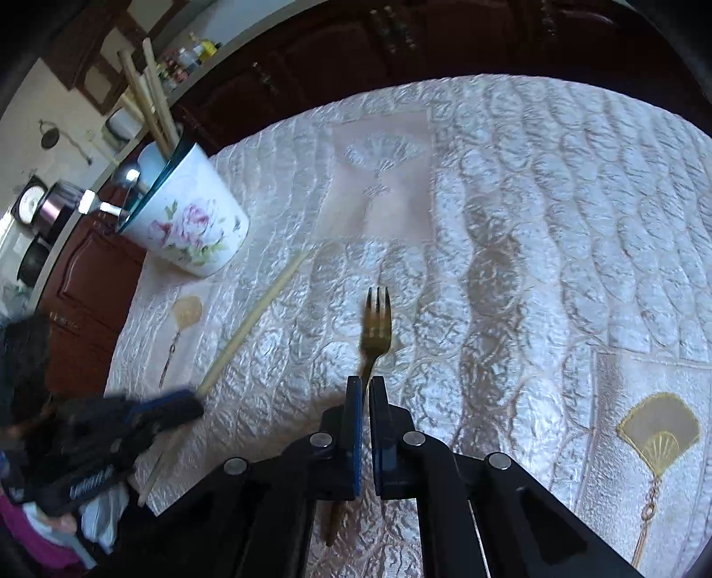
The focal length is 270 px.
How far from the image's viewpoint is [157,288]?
306 mm

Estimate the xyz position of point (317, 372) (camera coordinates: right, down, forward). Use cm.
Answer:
(-2.4, 3.2, 15.5)

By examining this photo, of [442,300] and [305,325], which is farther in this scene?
[305,325]

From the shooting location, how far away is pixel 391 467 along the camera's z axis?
72mm

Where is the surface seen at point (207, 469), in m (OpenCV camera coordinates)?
(-0.108, 0.110, 0.154)

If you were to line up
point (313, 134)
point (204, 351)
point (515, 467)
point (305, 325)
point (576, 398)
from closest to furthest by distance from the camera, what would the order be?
point (515, 467) → point (576, 398) → point (305, 325) → point (204, 351) → point (313, 134)

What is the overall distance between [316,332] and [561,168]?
20.9 cm

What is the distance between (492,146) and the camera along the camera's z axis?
0.523 feet

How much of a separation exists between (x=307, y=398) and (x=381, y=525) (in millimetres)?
82

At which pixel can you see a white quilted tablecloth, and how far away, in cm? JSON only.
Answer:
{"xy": [512, 222], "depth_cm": 14.4}

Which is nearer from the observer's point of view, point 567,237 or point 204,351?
point 567,237

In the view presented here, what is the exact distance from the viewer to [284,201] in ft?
0.822

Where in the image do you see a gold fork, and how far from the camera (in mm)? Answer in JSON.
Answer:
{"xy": [376, 325], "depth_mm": 153}

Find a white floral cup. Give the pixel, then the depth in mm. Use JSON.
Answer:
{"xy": [189, 222], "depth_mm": 202}

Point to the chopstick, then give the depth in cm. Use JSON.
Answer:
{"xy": [253, 319], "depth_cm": 19.7}

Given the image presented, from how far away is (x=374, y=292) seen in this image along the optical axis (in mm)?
164

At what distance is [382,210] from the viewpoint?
190mm

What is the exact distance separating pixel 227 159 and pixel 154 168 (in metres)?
0.108

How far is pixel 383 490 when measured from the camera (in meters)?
0.066

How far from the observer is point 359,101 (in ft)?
0.671
